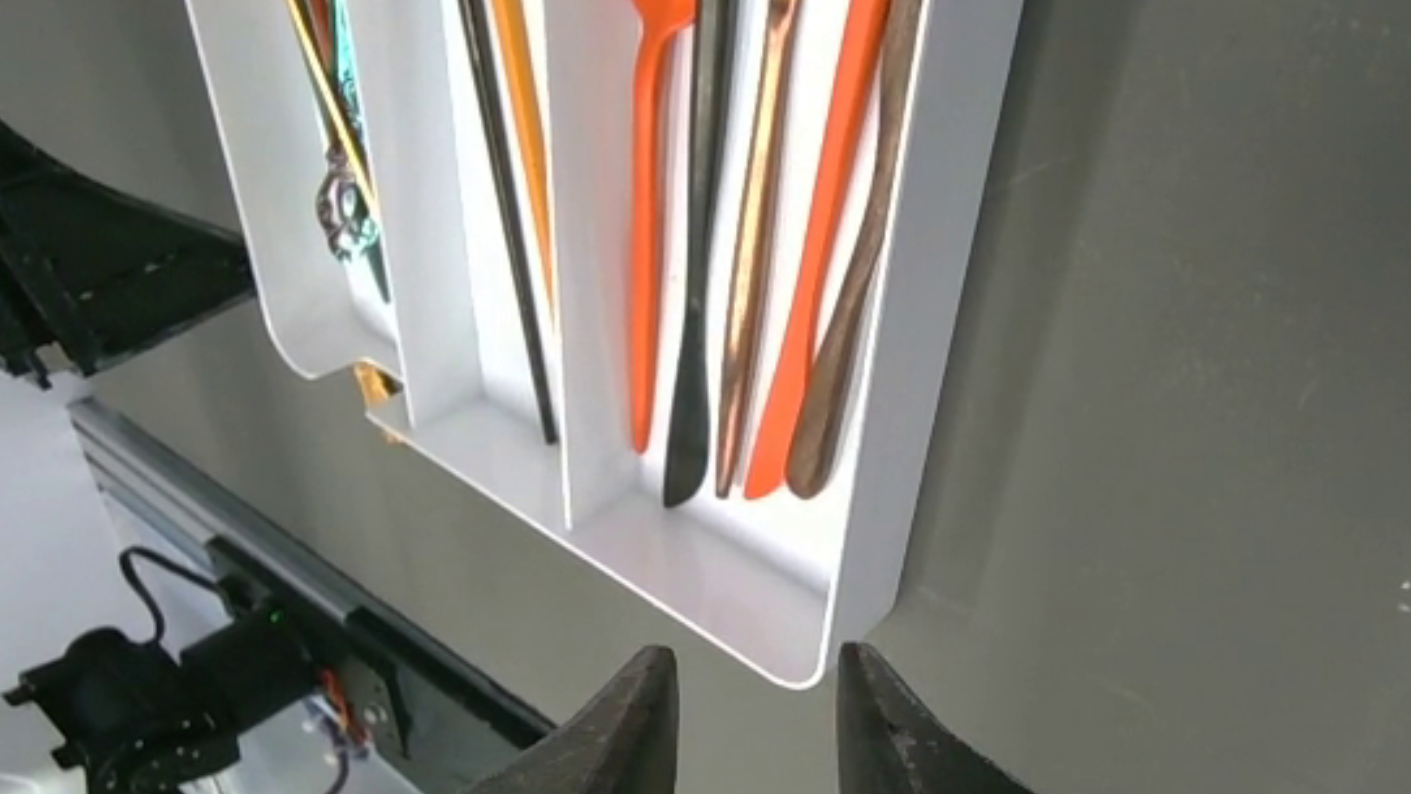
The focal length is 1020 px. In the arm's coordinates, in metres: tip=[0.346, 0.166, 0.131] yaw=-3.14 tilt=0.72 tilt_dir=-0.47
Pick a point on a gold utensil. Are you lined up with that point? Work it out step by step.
Gold utensil: at (766, 141)
Going straight down, the gripper lands at: (1084, 397)
Offset right in the image ≈ -0.084 m
Offset up in the image ≈ 0.044 m
Image right, in the arm's axes = (cos(yaw), sin(yaw)) = (cos(-3.14), sin(-3.14)) = (-1.000, -0.002)
Image up, in the arm's axes = (-sin(yaw), cos(yaw)) = (0.002, -1.000)
Move = offset right × image right + offset up × image up = -0.084 × (-1.000, -0.002) + 0.044 × (0.002, -1.000) = (0.084, -0.044) m
Goal = tip + move = (0.346, 0.166) + (0.084, -0.044) = (0.430, 0.122) m
Length of the move = √(0.084² + (-0.044)²) = 0.095 m
Lined up (within 0.02 m)? 0.095 ≥ 0.02, so no
